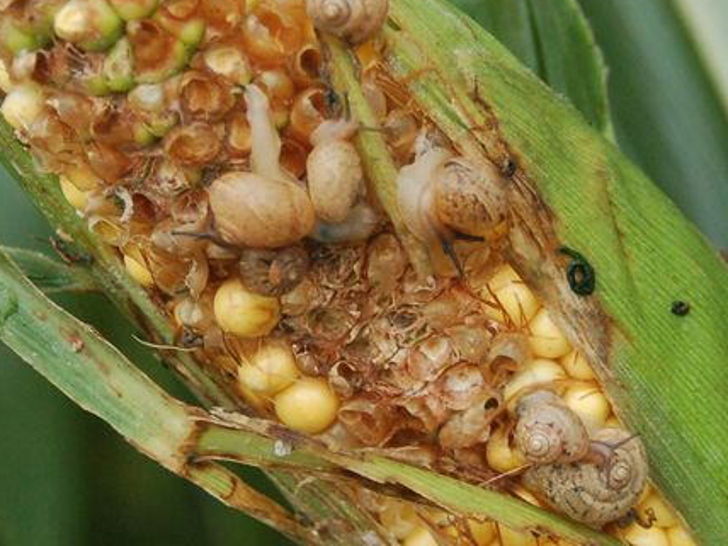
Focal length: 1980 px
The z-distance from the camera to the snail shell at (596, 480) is 9 inches.
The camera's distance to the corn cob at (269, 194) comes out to 9 inches.
